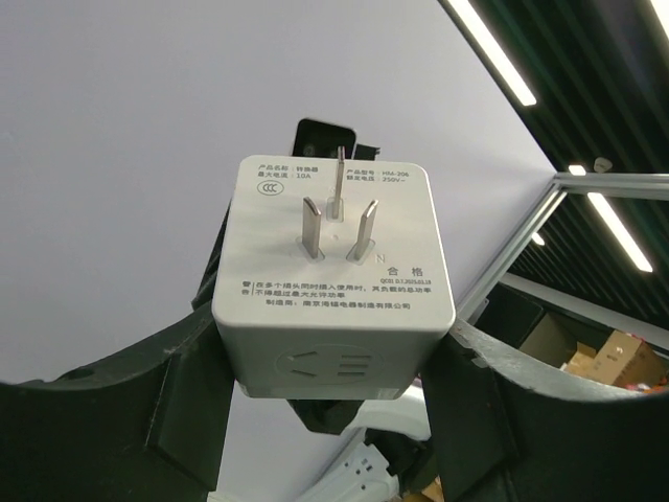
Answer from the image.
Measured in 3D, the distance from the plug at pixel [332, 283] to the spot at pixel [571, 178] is 88 cm.
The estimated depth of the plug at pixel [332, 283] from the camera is 10 cm.
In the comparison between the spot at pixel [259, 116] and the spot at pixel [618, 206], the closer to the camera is the spot at pixel [259, 116].
